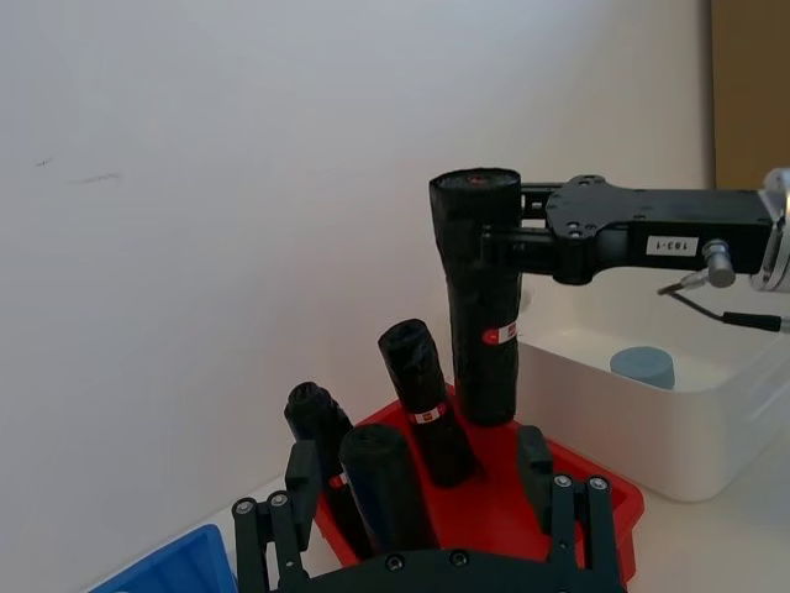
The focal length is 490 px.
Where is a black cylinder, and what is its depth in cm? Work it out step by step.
Pixel: (377, 460)
Opposite edges: (356, 501), (418, 479)
Size in the image = √((418 - 356)² + (501 - 479)²) = 66 px
Actual size ≈ 3.8 cm
Depth = focal length · actual size / size in the image = 490 · 3.8 / 66 = 28.2 cm
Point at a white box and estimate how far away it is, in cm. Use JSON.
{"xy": [681, 441], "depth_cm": 33.7}
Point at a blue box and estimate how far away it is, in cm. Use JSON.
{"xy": [190, 565], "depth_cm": 38.6}
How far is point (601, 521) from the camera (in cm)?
14.5
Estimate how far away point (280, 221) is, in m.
0.49
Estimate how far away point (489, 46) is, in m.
0.57
